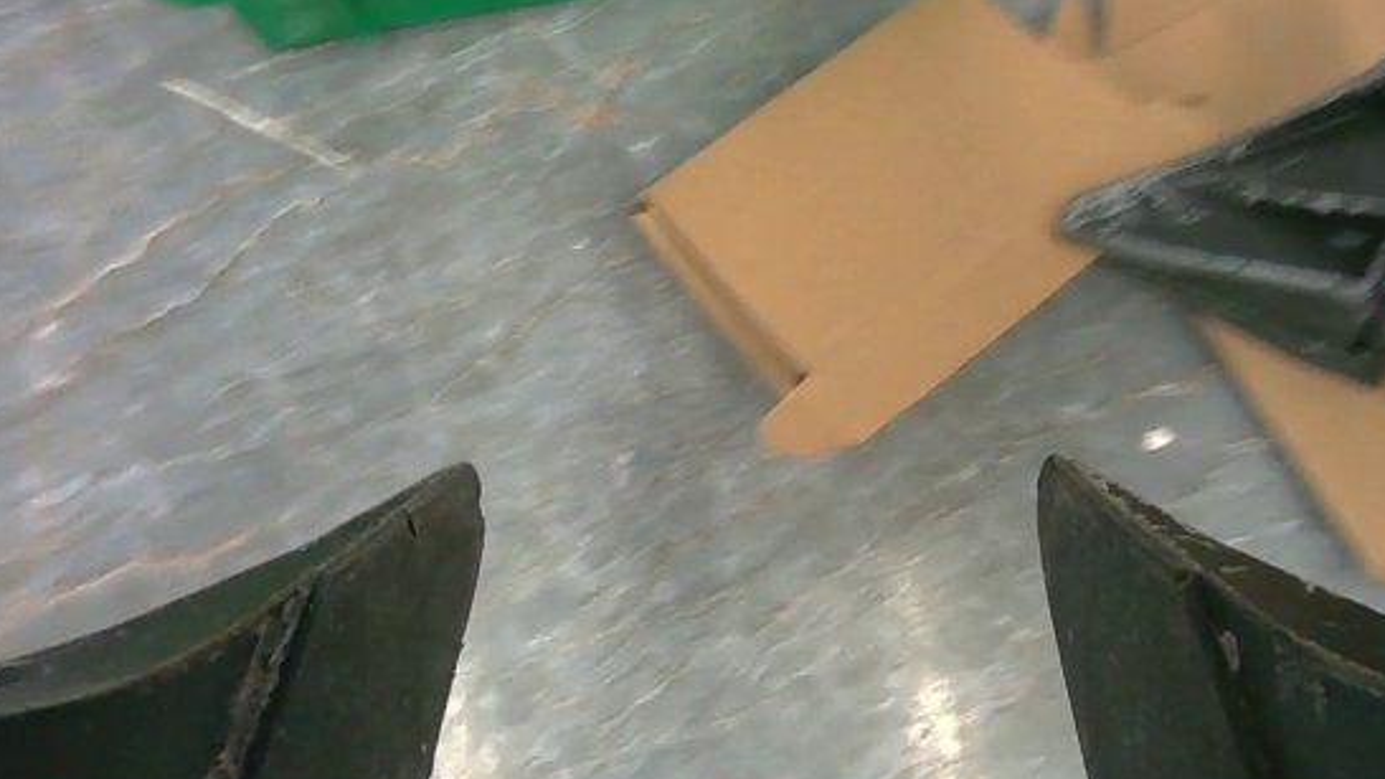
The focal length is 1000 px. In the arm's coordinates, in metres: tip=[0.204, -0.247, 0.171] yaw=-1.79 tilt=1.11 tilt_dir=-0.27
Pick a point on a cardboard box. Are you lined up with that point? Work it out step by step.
Cardboard box: at (861, 234)
Going straight down, the gripper lands at: (710, 550)
Gap right in the image ≈ 0.039 m
Gap up in the image ≈ 0.081 m
Image right, in the arm's axes = (cos(yaw), sin(yaw)) = (cos(-1.79), sin(-1.79)) = (-0.217, -0.976)
Image up, in the arm's axes = (-sin(yaw), cos(yaw)) = (0.976, -0.217)
Move = gap right × image right + gap up × image up = 0.039 × (-0.217, -0.976) + 0.081 × (0.976, -0.217) = (0.071, -0.056) m
Target = tip + move = (0.204, -0.247) + (0.071, -0.056) = (0.275, -0.303) m
Length of the move = √(0.071² + (-0.056)²) = 0.090 m
Lined up (within 0.02 m)? 0.090 ≥ 0.02, so no
